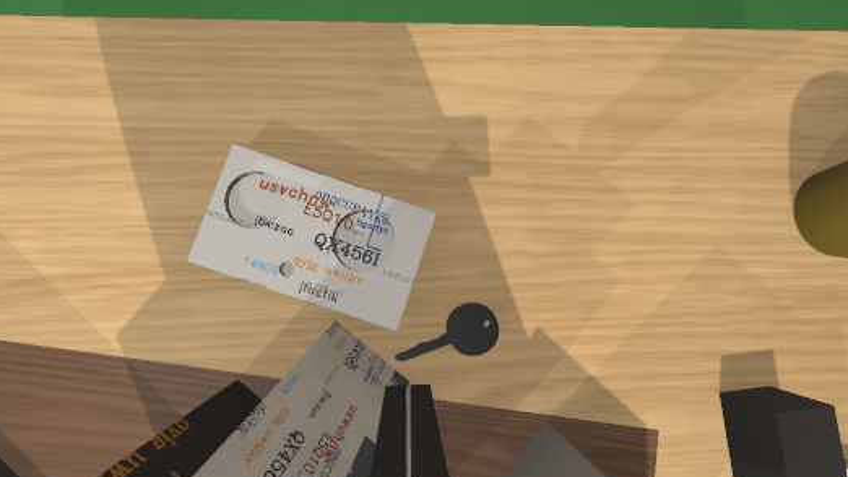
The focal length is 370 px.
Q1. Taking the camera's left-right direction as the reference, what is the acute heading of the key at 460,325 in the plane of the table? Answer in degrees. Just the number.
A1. 37

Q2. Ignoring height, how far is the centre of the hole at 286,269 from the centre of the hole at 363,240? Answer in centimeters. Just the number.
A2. 4.1

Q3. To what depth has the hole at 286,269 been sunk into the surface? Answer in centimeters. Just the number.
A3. 0.5

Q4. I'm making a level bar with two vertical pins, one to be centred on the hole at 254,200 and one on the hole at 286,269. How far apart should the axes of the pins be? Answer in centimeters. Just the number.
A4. 3.9

